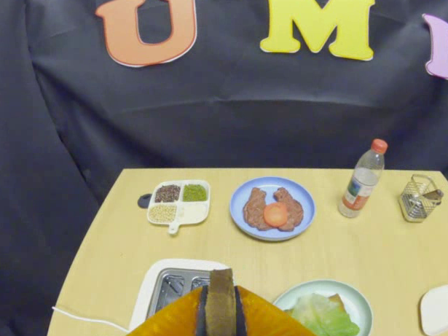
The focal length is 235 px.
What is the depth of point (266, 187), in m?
0.625
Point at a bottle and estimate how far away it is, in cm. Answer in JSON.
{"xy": [362, 180], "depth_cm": 45.2}
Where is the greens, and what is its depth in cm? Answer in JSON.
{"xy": [323, 317], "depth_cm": 32.3}
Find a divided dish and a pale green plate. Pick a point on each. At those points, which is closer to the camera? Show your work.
Divided dish: pixel (179, 202), depth: about 59.0 cm
Pale green plate: pixel (352, 295), depth: about 35.3 cm
Comparison: 35.3 < 59.0
Answer: pale green plate
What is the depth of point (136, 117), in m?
0.700
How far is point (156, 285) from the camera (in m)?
0.271
